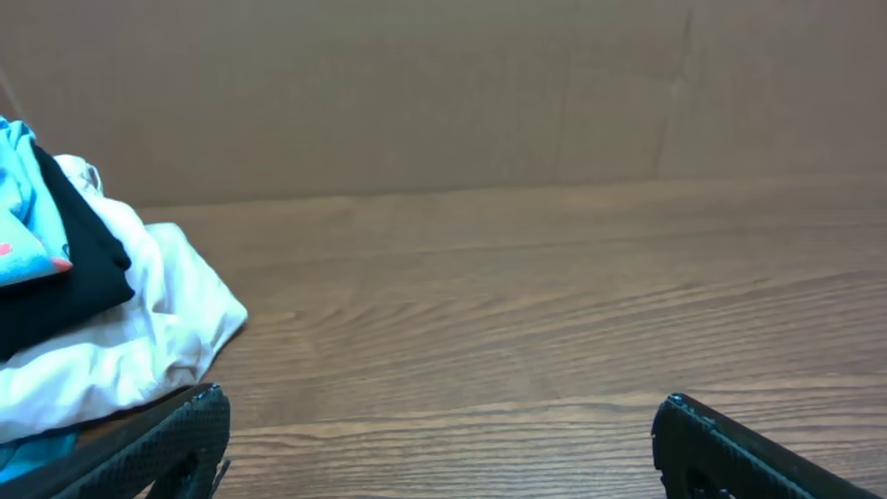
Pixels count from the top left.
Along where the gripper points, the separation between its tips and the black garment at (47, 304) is 143 millimetres.
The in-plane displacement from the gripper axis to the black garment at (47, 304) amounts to 226 millimetres to the left and 67 millimetres down.
